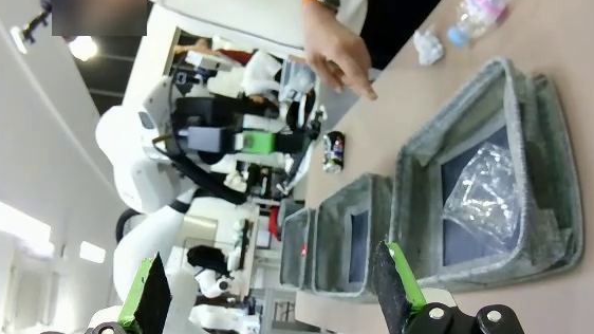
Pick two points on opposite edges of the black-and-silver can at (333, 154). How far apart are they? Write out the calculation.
True span ≈ 11.6 cm
Edge pixels: (333, 131), (333, 172)
Span in pixels = 172 − 131 = 41 px
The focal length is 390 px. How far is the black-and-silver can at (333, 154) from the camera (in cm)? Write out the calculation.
Depth = focal length × true span / span in pixels = 390 × 11.6 / 41 = 110.3 cm
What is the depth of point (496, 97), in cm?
40.2
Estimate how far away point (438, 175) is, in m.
0.554
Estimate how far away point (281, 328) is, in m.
2.420
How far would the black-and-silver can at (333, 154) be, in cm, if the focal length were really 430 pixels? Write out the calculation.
Depth = focal length × true span / span in pixels = 430 × 11.6 / 41 = 121.7 cm
